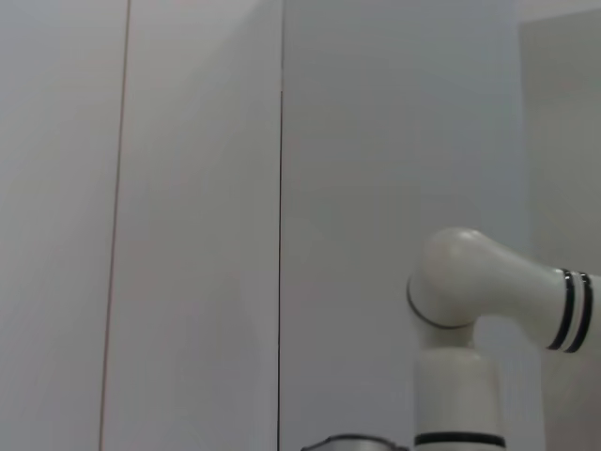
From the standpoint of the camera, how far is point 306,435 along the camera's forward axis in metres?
0.829

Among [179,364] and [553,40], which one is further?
[553,40]

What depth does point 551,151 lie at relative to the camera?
169.1cm

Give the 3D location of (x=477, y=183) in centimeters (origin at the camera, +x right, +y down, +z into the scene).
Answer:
(26.5, -6.4, 83.0)

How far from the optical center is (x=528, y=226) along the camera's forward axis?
2.608 feet

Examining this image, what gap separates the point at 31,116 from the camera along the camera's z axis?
0.498m

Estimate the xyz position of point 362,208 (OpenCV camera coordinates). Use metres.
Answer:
(0.105, -0.031, 0.879)

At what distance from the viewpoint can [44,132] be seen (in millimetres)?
510

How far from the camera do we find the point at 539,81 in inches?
68.93

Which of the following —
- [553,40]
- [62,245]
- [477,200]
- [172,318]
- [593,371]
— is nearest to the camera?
[62,245]

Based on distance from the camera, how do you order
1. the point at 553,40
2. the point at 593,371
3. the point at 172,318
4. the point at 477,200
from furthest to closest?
1. the point at 553,40
2. the point at 593,371
3. the point at 477,200
4. the point at 172,318

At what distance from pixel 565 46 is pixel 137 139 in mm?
1559

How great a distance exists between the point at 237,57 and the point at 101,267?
41.7 centimetres

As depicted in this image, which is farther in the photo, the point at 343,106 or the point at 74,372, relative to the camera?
the point at 343,106

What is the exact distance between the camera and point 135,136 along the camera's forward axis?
2.035 ft

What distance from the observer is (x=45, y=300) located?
495mm

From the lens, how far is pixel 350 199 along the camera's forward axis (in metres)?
0.888

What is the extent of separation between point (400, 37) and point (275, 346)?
0.529 m

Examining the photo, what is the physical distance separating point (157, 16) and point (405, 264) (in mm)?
470

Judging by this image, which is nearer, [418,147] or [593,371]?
[418,147]

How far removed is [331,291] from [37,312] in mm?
467

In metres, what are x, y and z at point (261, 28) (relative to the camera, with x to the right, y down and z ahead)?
(-0.052, -0.322, 0.927)
